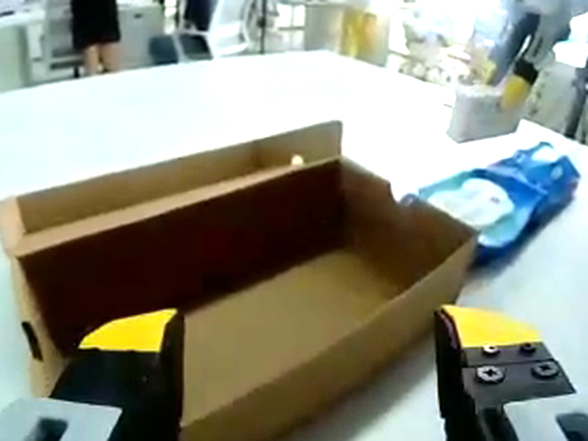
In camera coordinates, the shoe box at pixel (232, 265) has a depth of three hundred thirty-six millimetres.
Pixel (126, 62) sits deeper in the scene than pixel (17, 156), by two thousand eighty-four millimetres.
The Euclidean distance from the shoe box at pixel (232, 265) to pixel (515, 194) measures three hundred twenty-six millimetres.
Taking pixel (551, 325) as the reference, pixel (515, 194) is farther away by one hundred seventeen millimetres.
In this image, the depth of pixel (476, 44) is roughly three thousand three hundred eighteen millimetres.
